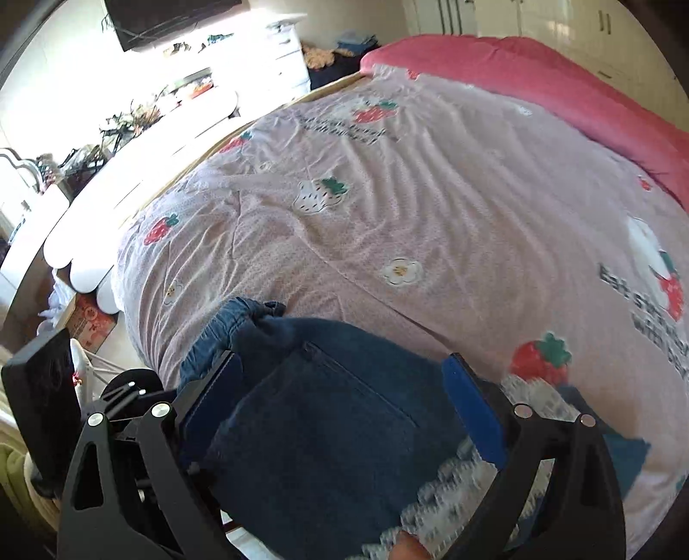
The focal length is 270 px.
<question>Point to a pale pink sheet, then give the depth in cm. If it isn't there, say "none".</question>
<answer>column 431, row 181, 28.8 cm</answer>
